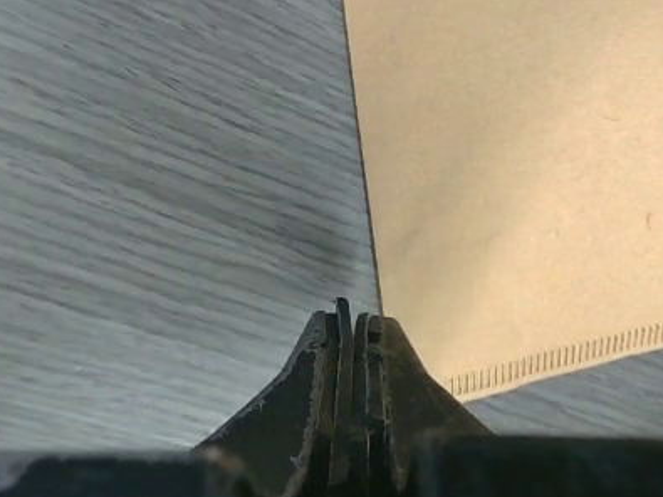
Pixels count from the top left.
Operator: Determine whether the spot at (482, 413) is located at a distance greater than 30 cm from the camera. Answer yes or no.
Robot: No.
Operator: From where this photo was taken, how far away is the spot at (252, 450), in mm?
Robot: 79 mm.
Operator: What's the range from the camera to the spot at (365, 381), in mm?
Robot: 103 mm.
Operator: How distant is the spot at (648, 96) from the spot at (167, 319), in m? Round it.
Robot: 0.12 m.
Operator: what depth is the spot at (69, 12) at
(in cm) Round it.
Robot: 13 cm.
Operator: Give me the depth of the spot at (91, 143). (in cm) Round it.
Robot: 14 cm.
